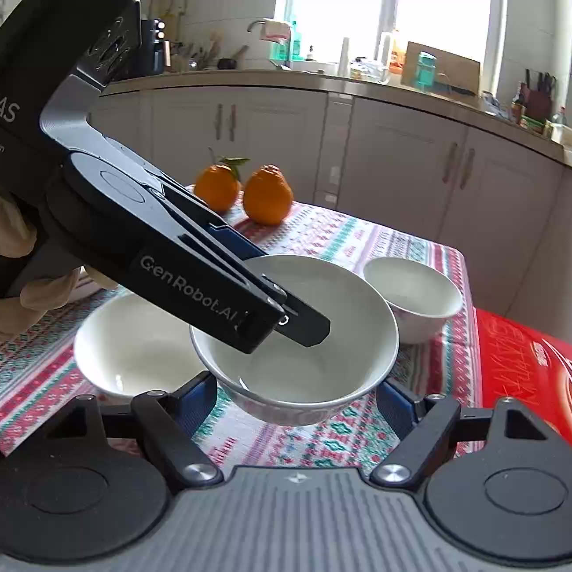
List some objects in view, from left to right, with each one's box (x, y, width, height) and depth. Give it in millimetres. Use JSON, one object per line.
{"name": "orange fruit", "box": [194, 165, 47, 48], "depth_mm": 497}
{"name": "orange fruit", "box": [243, 165, 50, 61], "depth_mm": 475}
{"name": "green soap bottle", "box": [291, 21, 11, 39], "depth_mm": 1194}
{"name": "brown cutting board", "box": [401, 42, 79, 53], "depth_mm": 1027}
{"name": "teal plastic jar", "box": [414, 51, 23, 41], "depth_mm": 973}
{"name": "knife block", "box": [524, 88, 29, 36], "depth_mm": 916}

